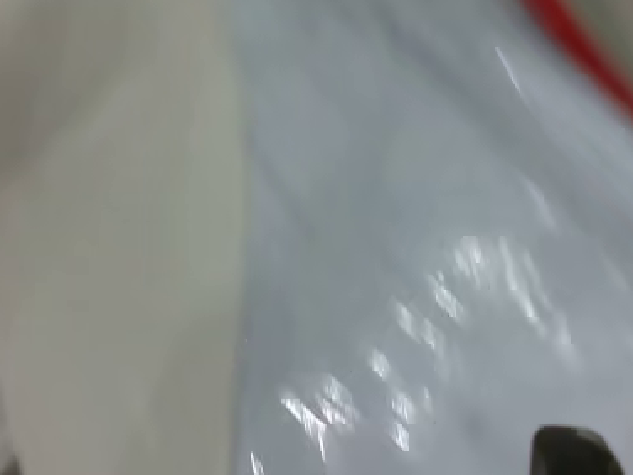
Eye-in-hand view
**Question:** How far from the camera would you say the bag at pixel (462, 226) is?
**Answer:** 367 mm.

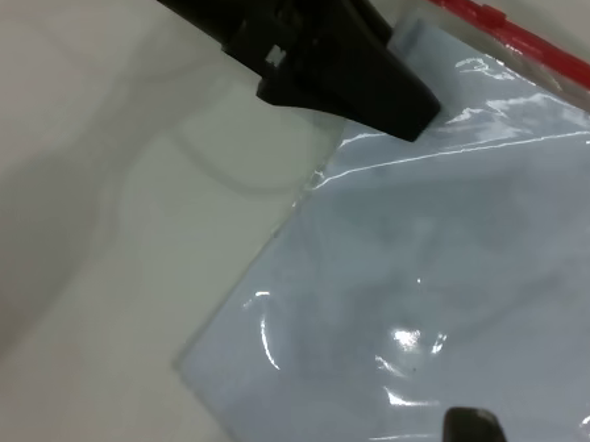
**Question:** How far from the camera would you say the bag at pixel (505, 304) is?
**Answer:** 336 mm.

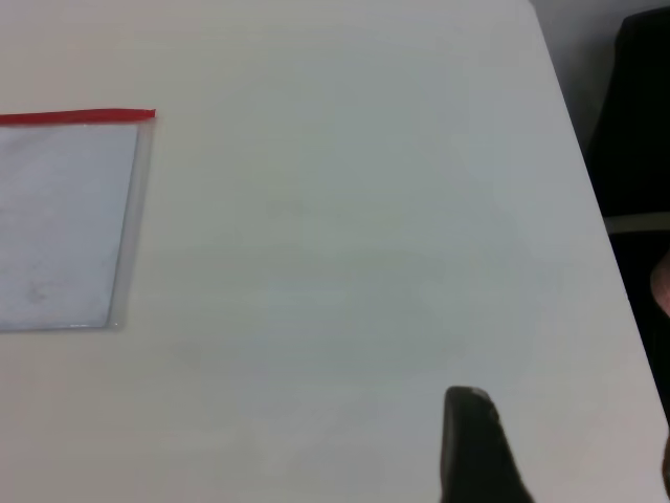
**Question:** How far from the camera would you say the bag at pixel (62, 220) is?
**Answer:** 572 mm.

